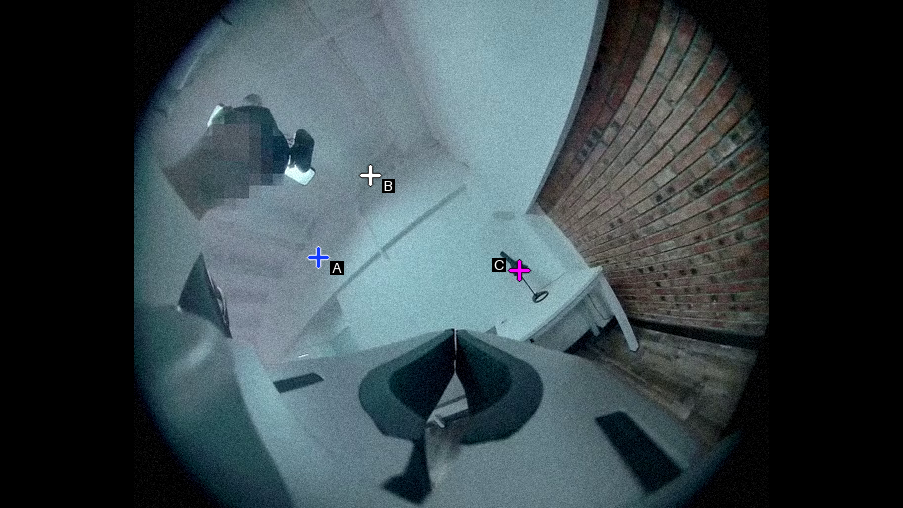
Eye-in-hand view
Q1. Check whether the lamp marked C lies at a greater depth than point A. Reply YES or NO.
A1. NO

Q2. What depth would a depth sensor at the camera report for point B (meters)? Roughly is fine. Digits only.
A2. 1.8

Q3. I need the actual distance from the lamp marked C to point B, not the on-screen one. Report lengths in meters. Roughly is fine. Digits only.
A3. 2.2

